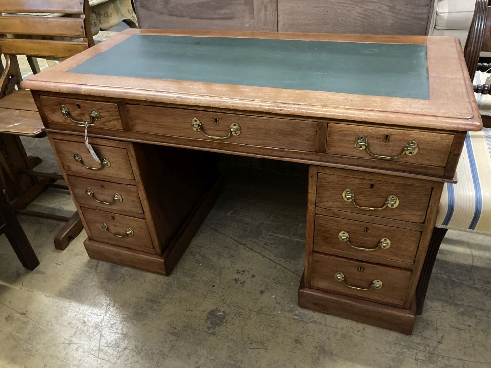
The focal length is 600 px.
How much length does the brass hardware near 405,150 have? Say it as you would aloud.
fifteen centimetres
Which is greater in size, the green leather desk top or the central drawer near 222,126?
the green leather desk top
Tell me which of the green leather desk top and the brass hardware near 405,150 is more distant from the lens.
the green leather desk top
what is distance of the central drawer near 222,126 to the camera
Say it as you would aloud.
one hundred fifty-three centimetres
